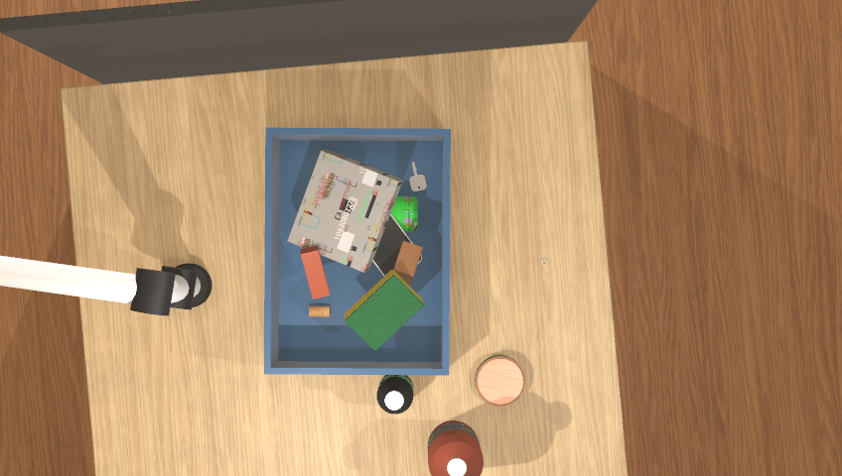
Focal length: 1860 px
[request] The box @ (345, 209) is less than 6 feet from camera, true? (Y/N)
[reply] N
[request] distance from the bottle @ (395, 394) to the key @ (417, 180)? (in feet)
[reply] Around 1.4 feet
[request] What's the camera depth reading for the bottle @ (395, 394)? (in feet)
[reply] Around 9.7 feet
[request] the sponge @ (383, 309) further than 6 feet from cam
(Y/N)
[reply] Y
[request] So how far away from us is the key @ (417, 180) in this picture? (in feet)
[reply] Around 10.4 feet
